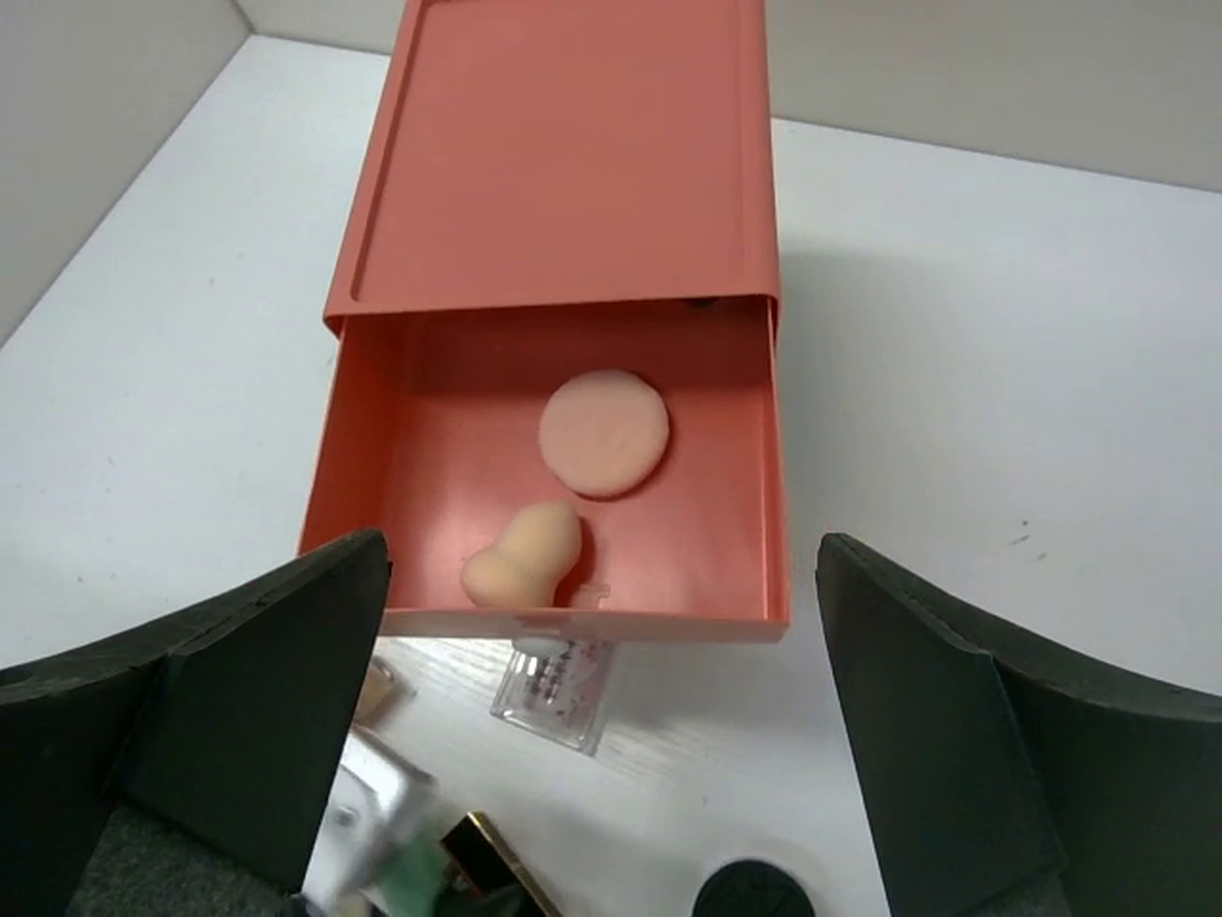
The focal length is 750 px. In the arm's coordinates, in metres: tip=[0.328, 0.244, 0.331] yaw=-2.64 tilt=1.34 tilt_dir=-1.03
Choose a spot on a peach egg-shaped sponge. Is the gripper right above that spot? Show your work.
Peach egg-shaped sponge: at (604, 425)
Going straight down, the gripper lands at: (716, 729)
Error right in the picture ≈ -0.032 m
Error up in the picture ≈ 0.111 m
Picture right, in the arm's axes = (cos(yaw), sin(yaw)) = (cos(-2.64), sin(-2.64)) = (-0.877, -0.481)
Picture up, in the arm's axes = (-sin(yaw), cos(yaw)) = (0.481, -0.877)
Move = error right × picture right + error up × picture up = -0.032 × (-0.877, -0.481) + 0.111 × (0.481, -0.877) = (0.081, -0.082) m
New position = tip + move = (0.328, 0.244) + (0.081, -0.082) = (0.409, 0.162) m
Length of the move = √(0.081² + (-0.082)²) = 0.115 m
Lined up (within 0.02 m)? 0.115 ≥ 0.02, so no
